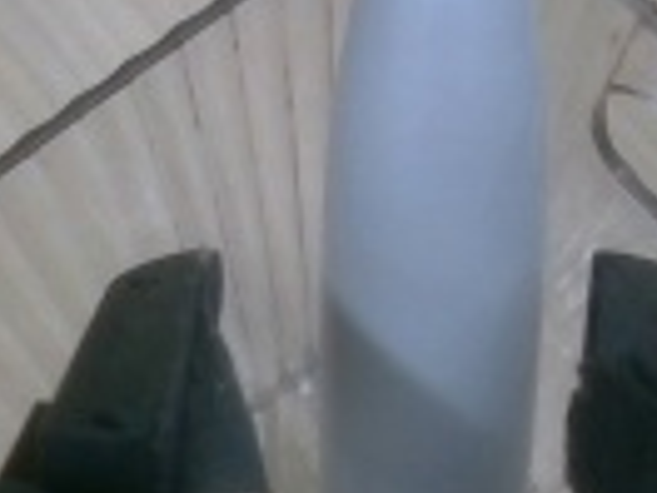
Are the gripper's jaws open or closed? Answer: The gripper's jaws are open.
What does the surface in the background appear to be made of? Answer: The surface appears to be made of wood or a wood-like material.
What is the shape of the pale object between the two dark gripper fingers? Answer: Long with gently curved sides
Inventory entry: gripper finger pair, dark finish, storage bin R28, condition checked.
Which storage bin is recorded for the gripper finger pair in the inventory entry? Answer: The recorded storage bin is R28.
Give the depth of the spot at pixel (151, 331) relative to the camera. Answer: about 3.4 in
